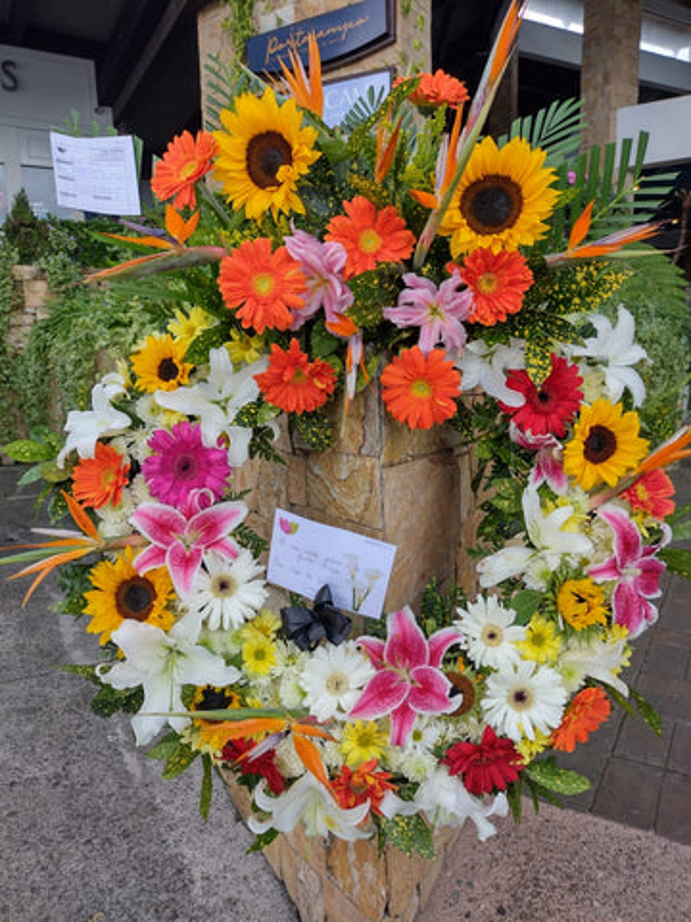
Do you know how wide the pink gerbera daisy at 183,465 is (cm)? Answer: 10.1cm.
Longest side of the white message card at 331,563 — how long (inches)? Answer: 6.1in.
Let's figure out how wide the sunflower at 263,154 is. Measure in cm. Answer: 13.1cm.
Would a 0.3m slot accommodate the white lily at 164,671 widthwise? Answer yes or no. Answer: Yes.
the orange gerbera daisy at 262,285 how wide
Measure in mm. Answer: 100mm.
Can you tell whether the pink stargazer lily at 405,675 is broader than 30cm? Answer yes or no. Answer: No.
